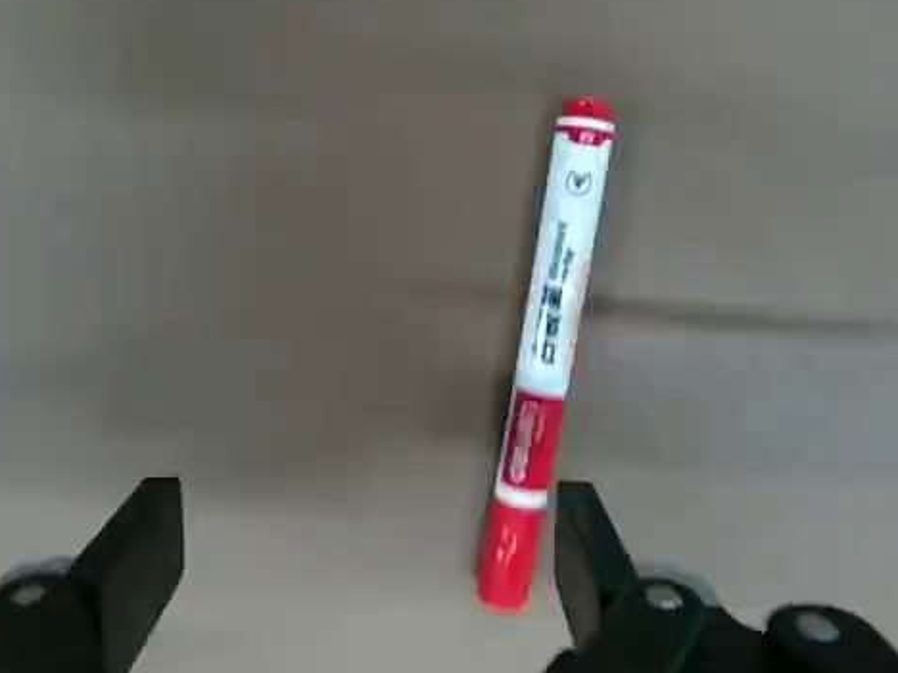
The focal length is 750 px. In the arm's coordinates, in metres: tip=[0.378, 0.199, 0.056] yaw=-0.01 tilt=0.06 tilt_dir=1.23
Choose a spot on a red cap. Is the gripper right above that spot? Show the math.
Red cap: pixel (513, 533)
Going straight down, the gripper lands at: (383, 418)
Offset right in the image ≈ 0.036 m
Offset up in the image ≈ -0.028 m
Image right, in the arm's axes = (cos(yaw), sin(yaw)) = (cos(-0.01), sin(-0.01)) = (1.000, -0.010)
Image up, in the arm's axes = (-sin(yaw), cos(yaw)) = (0.010, 1.000)
Move = offset right × image right + offset up × image up = 0.036 × (1.000, -0.010) + (-0.028) × (0.010, 1.000) = (0.036, -0.028) m
Goal = tip + move = (0.378, 0.199) + (0.036, -0.028) = (0.414, 0.171) m
Length of the move = √(0.036² + (-0.028)²) = 0.046 m
Lined up (within 0.02 m)? 0.046 ≥ 0.02, so no
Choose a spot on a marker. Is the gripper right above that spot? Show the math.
Marker: pixel (586, 131)
Going straight down, the gripper lands at: (383, 418)
Offset right in the image ≈ 0.053 m
Offset up in the image ≈ 0.081 m
Image right, in the arm's axes = (cos(yaw), sin(yaw)) = (cos(-0.01), sin(-0.01)) = (1.000, -0.010)
Image up, in the arm's axes = (-sin(yaw), cos(yaw)) = (0.010, 1.000)
Move = offset right × image right + offset up × image up = 0.053 × (1.000, -0.010) + 0.081 × (0.010, 1.000) = (0.054, 0.080) m
Goal = tip + move = (0.378, 0.199) + (0.054, 0.080) = (0.432, 0.279) m
Length of the move = √(0.054² + 0.080²) = 0.097 m
Lined up (within 0.02 m)? 0.097 ≥ 0.02, so no
